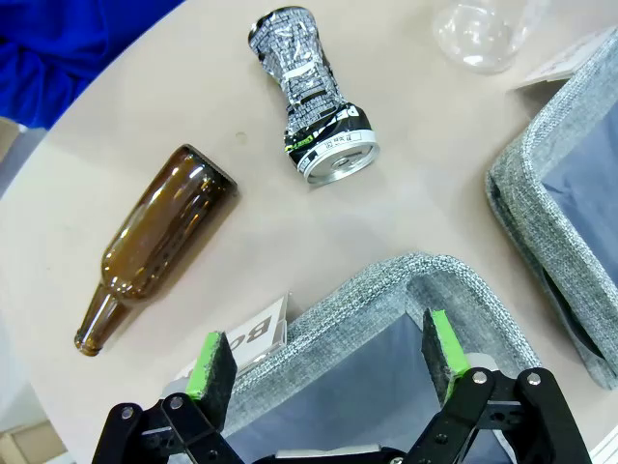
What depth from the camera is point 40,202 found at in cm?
30.4

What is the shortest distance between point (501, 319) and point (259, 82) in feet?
0.82

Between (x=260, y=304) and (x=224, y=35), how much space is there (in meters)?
0.24

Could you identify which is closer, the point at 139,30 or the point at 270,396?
the point at 270,396

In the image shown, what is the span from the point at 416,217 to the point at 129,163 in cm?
25.0

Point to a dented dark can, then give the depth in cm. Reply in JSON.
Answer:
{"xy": [314, 97], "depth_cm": 21.9}

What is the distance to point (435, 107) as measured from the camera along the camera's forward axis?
249 mm

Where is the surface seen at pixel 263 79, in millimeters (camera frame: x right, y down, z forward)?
(-39, -132, 272)

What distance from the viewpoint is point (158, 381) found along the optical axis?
26.3 cm

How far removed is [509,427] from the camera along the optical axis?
0.08m

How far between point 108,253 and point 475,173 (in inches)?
10.99

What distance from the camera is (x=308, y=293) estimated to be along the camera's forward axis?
25.1cm

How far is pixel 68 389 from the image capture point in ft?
0.92

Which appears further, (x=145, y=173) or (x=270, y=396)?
(x=145, y=173)

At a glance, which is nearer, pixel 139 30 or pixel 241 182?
pixel 241 182

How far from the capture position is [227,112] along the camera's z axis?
0.27 m

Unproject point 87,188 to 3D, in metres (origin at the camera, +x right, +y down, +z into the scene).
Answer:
(-0.216, -0.047, 0.292)

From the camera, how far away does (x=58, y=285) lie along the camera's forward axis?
28.9 cm
